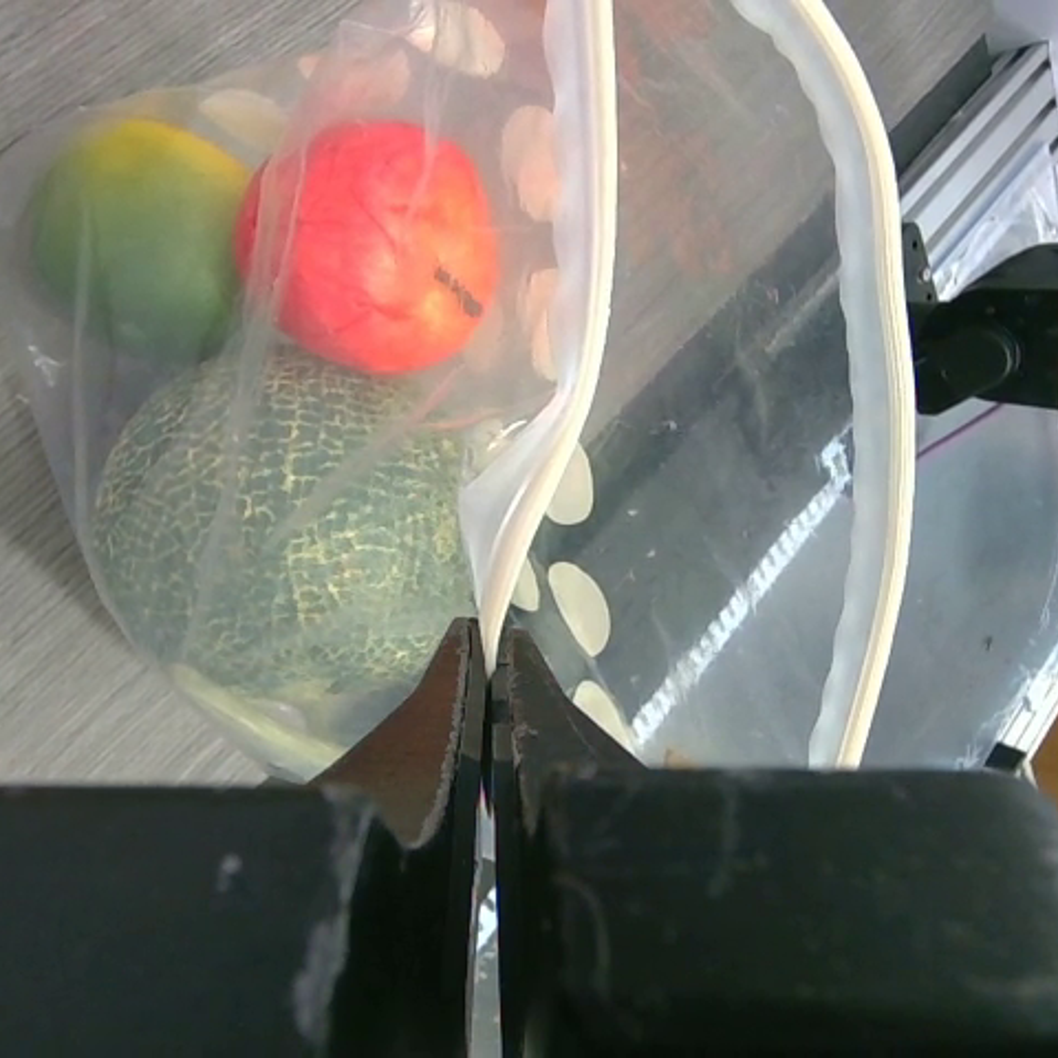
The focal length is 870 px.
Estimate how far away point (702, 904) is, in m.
0.031
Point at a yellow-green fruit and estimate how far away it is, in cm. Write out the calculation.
Pixel: (135, 208)
Edges: (125, 349), (146, 120)
Apparent span = √((146 - 125)² + (349 - 120)²) = 230 px
Real span ≈ 7.6 cm
Distance from the camera = focal length · real span / apparent span = 870 · 7.6 / 230 = 28.7 cm
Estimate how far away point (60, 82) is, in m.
0.274
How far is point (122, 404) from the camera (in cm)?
29.6
